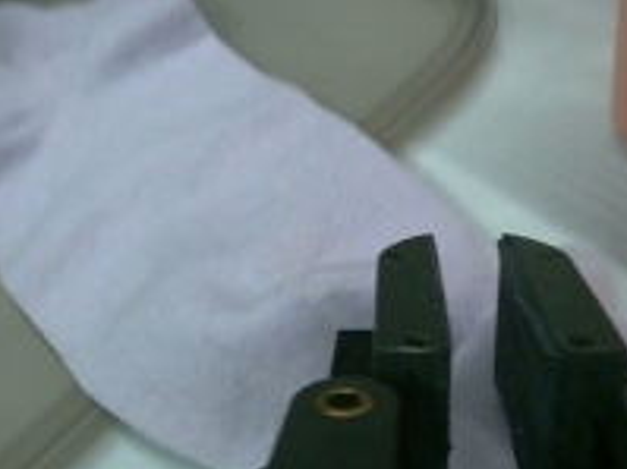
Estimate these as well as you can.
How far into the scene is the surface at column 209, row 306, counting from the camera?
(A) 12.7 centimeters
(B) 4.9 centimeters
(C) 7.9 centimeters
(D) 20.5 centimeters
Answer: A
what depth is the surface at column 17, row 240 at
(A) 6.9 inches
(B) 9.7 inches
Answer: A
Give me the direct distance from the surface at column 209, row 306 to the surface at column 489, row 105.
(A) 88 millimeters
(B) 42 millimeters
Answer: A
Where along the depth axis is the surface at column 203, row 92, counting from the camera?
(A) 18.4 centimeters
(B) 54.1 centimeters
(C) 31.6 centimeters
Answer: A
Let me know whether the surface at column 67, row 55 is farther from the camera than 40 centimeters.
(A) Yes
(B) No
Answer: B
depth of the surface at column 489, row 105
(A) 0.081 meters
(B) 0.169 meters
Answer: B
